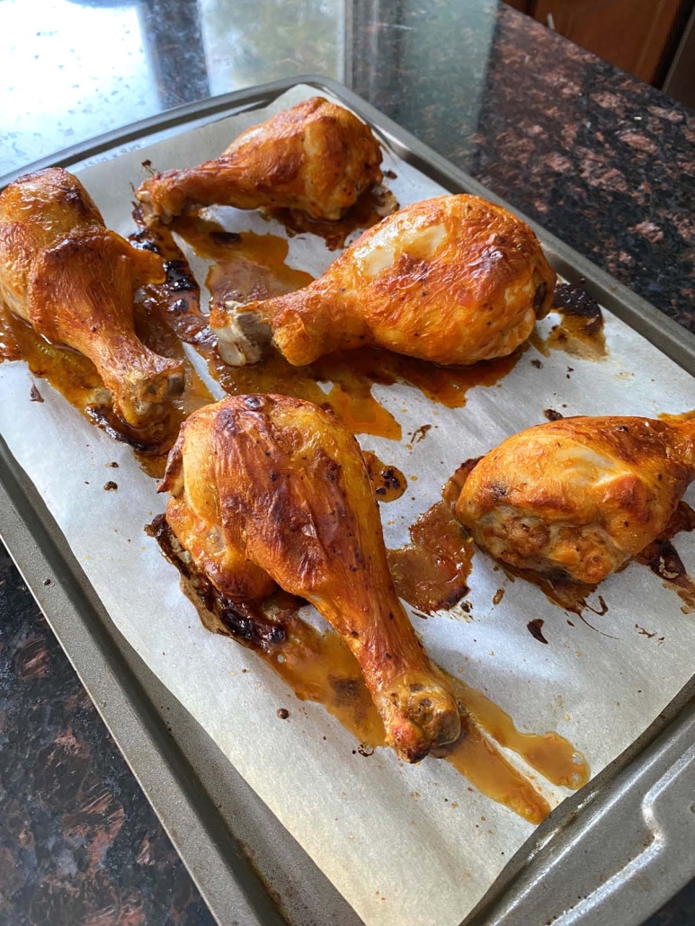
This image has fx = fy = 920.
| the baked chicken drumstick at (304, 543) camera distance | 252 mm |
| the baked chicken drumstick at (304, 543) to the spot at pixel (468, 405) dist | 99 mm |
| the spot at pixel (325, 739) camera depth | 258 mm |
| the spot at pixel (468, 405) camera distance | 324 mm |
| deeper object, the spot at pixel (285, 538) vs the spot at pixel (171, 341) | the spot at pixel (171, 341) |
